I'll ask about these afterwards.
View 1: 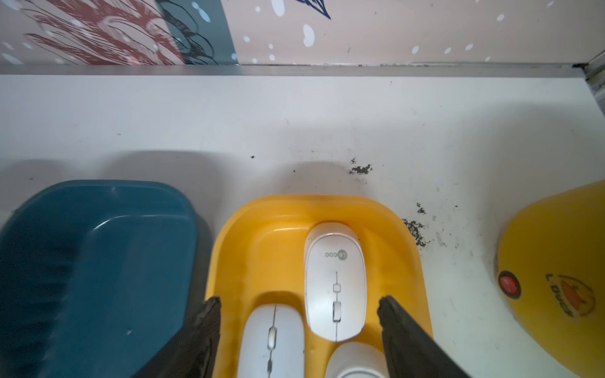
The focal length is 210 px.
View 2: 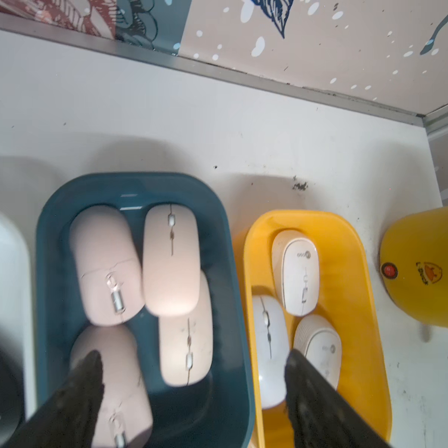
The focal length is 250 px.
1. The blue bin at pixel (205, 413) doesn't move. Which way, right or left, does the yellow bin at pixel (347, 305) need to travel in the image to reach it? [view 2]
Left
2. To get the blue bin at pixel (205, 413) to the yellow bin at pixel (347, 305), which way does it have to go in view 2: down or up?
Up
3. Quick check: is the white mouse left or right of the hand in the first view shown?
Right
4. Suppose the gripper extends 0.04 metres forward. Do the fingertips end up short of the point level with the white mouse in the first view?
Yes
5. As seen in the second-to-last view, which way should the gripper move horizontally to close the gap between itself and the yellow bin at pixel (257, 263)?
Left
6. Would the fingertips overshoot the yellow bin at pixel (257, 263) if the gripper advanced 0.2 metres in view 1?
Yes
